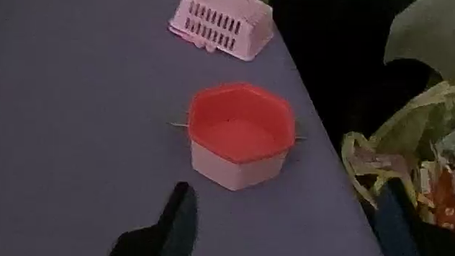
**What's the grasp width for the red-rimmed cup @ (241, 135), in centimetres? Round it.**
Roughly 6 cm

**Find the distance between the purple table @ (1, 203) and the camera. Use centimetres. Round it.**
Roughly 22 cm

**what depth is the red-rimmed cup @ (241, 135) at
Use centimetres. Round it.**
Roughly 27 cm

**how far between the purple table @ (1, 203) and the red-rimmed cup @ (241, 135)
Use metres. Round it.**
Roughly 0.16 m

